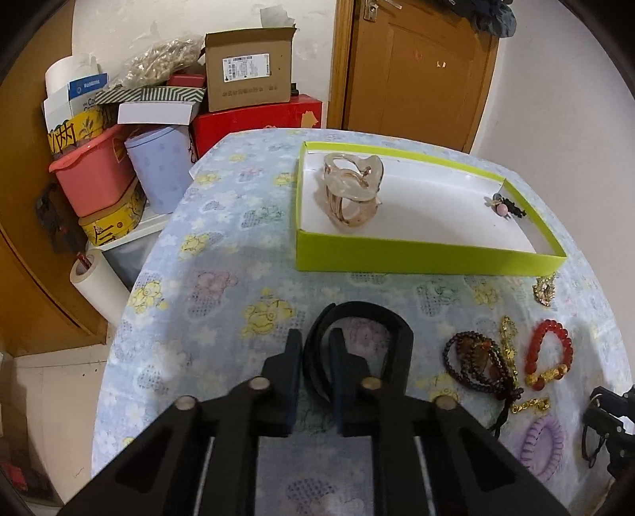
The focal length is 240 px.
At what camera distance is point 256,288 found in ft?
0.495

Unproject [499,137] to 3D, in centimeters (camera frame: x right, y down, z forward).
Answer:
(104.4, -76.3, 92.0)

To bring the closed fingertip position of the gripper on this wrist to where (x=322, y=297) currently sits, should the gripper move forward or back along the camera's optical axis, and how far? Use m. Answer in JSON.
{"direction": "forward", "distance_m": 0.019}

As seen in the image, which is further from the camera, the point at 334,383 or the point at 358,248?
the point at 358,248

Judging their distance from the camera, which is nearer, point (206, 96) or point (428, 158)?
point (428, 158)

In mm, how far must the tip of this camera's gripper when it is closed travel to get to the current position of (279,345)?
19

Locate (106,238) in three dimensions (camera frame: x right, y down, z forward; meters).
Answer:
(-0.608, -0.100, 0.518)

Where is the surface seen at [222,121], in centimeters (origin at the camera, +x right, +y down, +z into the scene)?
(-26.0, -42.9, 56.2)

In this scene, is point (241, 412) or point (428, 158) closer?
point (241, 412)

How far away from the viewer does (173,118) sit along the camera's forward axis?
17.02 inches

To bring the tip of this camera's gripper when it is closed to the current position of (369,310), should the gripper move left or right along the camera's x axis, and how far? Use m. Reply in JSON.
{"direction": "right", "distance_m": 0.031}

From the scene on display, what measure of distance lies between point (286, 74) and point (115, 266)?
80.9cm

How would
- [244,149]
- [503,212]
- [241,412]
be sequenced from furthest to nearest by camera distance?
[244,149], [503,212], [241,412]

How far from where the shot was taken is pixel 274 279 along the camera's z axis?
156 mm

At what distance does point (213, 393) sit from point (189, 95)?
0.665 m

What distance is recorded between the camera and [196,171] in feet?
1.155

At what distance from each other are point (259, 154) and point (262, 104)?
0.464m

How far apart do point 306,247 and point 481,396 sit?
143 mm

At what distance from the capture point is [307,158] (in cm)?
24.1

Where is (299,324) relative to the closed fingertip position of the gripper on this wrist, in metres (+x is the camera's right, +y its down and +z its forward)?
(-0.008, -0.005, 0.006)

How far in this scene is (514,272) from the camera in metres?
0.167

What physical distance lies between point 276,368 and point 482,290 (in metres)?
0.163

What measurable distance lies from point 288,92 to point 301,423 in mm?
774

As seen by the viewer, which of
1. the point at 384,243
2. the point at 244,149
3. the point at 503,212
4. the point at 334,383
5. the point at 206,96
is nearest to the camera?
the point at 334,383

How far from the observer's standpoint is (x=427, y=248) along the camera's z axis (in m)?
0.143

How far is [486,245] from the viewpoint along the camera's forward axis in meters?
0.193

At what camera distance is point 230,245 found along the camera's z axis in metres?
0.174
